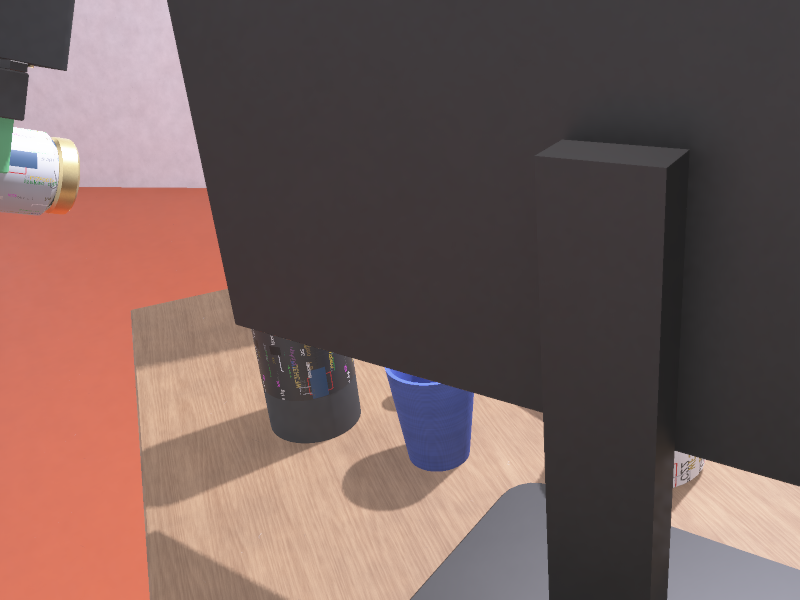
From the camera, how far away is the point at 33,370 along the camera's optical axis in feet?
9.114

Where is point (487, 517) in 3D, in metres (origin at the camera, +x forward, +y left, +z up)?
(0.545, -0.058, -0.143)

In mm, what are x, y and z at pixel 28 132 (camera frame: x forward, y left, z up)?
(597, 268, 121)

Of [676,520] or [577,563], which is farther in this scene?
[676,520]

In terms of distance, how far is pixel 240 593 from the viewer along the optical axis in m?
0.520

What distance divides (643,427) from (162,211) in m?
4.089

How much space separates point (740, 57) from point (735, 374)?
13.3 cm

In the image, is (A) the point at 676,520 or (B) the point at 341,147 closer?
(B) the point at 341,147

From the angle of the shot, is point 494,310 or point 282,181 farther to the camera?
point 282,181

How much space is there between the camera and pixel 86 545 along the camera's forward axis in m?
1.950

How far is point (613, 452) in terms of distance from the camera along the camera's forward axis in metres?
0.378

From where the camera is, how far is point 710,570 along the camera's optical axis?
1.589 feet

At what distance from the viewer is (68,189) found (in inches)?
23.89

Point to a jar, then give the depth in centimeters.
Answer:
(40, 174), 58.9 centimeters

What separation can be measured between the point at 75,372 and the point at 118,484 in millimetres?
715

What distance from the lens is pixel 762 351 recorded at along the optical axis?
0.344 m

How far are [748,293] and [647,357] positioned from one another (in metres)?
0.048

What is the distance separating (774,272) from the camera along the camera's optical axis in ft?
1.074
